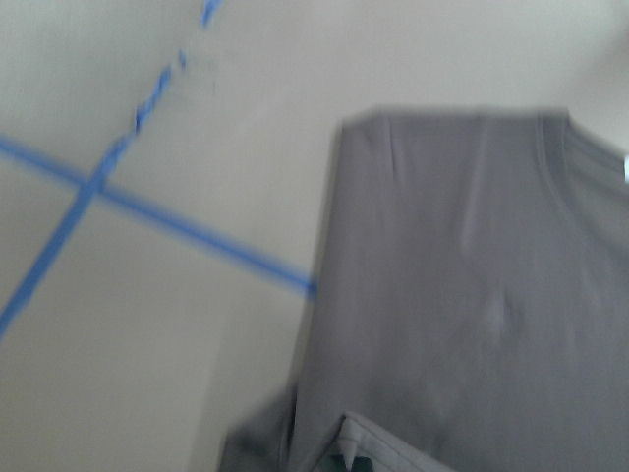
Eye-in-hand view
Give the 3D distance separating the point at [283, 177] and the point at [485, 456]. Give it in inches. about 8.6 inches
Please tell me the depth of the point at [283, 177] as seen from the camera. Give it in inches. about 12.5 inches
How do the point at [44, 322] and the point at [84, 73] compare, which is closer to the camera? the point at [44, 322]
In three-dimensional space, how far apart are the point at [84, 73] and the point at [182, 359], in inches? about 8.3 inches
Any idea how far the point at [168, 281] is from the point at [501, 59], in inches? about 12.9 inches
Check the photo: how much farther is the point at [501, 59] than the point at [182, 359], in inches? about 4.9 inches
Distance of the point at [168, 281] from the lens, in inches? about 11.0 inches
